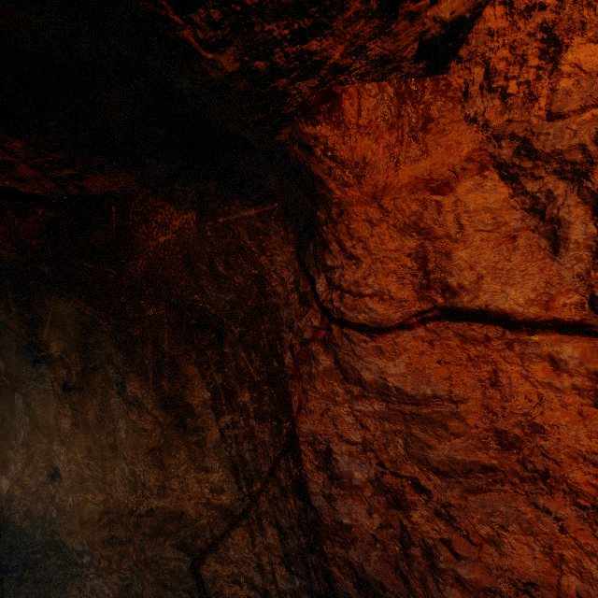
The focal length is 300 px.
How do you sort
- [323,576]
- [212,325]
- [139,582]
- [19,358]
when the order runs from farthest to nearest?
[19,358]
[139,582]
[212,325]
[323,576]

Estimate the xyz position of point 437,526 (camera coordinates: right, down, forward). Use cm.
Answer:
(61, 100, 132)

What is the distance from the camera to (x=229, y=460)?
215 centimetres

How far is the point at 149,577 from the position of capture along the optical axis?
2299 millimetres

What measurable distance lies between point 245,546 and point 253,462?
59 cm

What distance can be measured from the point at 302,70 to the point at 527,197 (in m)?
1.09

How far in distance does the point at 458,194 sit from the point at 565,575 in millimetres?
1505

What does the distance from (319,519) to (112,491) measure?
2024mm

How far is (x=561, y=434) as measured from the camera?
1087 millimetres

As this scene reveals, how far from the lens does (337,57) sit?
3.96 feet

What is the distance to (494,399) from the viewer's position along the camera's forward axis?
1193 millimetres

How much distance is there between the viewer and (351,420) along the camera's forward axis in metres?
1.58

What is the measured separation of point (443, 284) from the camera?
1.35m

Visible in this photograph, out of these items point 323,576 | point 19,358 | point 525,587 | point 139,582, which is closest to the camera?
point 525,587

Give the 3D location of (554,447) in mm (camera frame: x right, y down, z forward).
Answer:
(936, 542, 1095)

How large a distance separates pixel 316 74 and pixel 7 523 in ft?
19.9

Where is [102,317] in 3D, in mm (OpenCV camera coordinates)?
(-1436, 133, 2184)

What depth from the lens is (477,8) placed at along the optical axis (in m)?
1.20

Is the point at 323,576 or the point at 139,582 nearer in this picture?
the point at 323,576

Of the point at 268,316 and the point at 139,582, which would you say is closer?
the point at 268,316

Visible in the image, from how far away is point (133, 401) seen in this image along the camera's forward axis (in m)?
2.33

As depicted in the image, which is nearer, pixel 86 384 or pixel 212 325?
pixel 212 325

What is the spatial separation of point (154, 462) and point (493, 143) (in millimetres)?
2943
